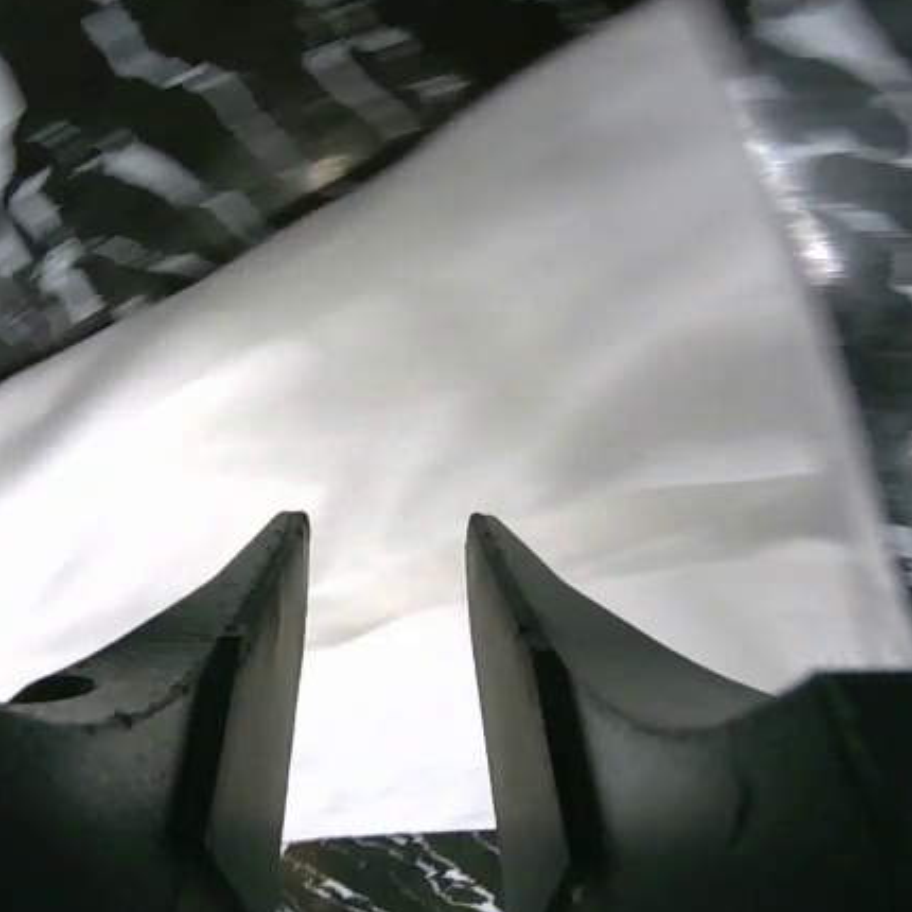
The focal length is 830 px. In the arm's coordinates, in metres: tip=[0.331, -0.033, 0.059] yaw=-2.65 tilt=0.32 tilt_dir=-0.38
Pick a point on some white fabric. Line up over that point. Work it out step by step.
White fabric: at (552, 329)
Going straight down, the gripper lands at: (433, 380)
Offset right in the image ≈ 0.025 m
Offset up in the image ≈ 0.015 m
Image right, in the arm's axes = (cos(yaw), sin(yaw)) = (cos(-2.65), sin(-2.65)) = (-0.882, -0.472)
Image up, in the arm's axes = (-sin(yaw), cos(yaw)) = (0.472, -0.882)
Move = offset right × image right + offset up × image up = 0.025 × (-0.882, -0.472) + 0.015 × (0.472, -0.882) = (-0.015, -0.025) m
New position = tip + move = (0.331, -0.033) + (-0.015, -0.025) = (0.316, -0.058) m
Distance to move = √((-0.015)² + (-0.025)²) = 0.029 m
Lined up before the move (within 0.02 m)? 0.029 ≥ 0.02, so no
